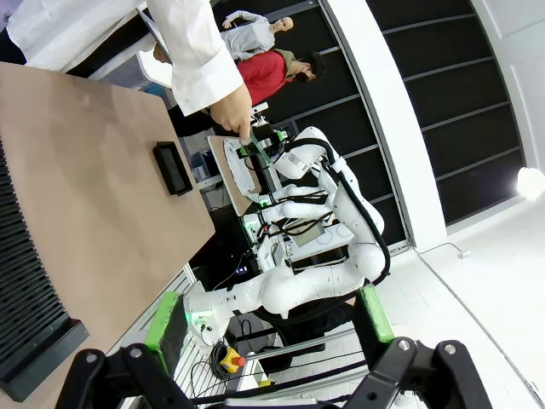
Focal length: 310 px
I'd like the distance from the camera to the surface at (473, 139). Round it.
4.5 meters

Is the camera more than 2.6 meters away from the surface at (347, 42)? Reply YES or NO.
YES

distance from camera to the surface at (434, 241)? Round it.
4.9 meters

The surface at (428, 256) is how far from the camera? Round it.
4.7 meters

What's the as-the-crow-flies distance from the surface at (438, 66) to the surface at (347, 42)? Round it.
1.7 meters

